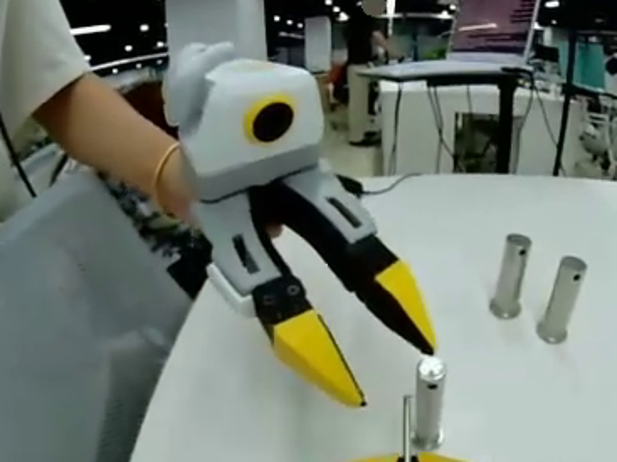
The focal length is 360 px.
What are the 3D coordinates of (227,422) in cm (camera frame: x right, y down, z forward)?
(-5.7, 11.6, 19.9)

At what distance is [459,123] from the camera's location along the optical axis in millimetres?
1868

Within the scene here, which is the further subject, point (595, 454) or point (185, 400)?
point (185, 400)

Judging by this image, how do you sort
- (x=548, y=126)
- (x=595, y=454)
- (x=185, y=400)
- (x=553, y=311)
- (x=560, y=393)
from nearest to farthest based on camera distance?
(x=595, y=454) < (x=560, y=393) < (x=553, y=311) < (x=185, y=400) < (x=548, y=126)

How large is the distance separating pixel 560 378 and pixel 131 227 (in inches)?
14.39

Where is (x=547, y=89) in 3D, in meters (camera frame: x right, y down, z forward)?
(1.404, -0.983, 1.766)

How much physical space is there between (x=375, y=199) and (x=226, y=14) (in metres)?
4.17

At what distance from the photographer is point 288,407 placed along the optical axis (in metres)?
0.20

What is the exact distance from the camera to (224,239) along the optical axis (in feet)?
0.58

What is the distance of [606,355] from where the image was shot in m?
0.17

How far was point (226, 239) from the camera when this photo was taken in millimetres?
177

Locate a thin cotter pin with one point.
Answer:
[407, 429]

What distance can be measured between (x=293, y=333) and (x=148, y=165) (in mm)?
187

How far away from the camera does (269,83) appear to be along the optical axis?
160 mm

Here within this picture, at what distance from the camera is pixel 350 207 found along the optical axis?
20.0 cm

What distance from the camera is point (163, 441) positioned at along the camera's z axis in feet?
0.63

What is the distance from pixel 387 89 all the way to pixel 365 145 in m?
1.79

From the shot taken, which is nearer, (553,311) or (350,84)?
(553,311)
